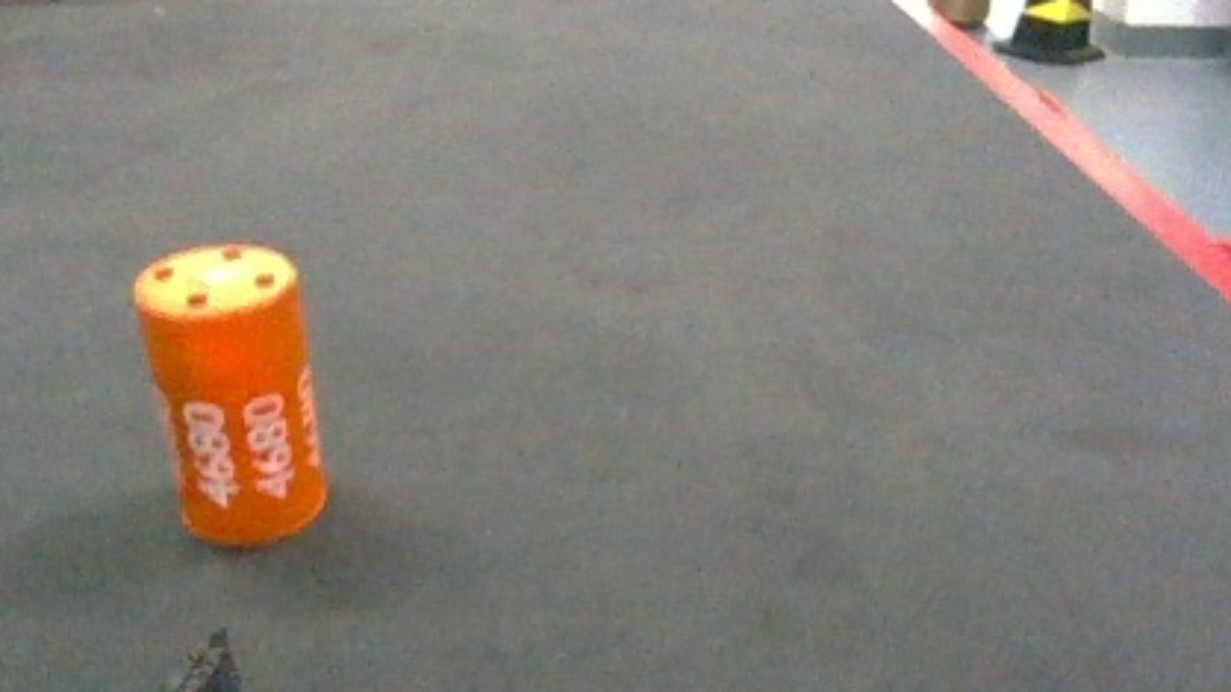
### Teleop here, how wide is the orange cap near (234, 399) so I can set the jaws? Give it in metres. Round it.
0.04 meters.

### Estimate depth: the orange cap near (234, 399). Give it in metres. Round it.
0.33 meters.

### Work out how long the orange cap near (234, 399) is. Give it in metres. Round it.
0.09 meters.

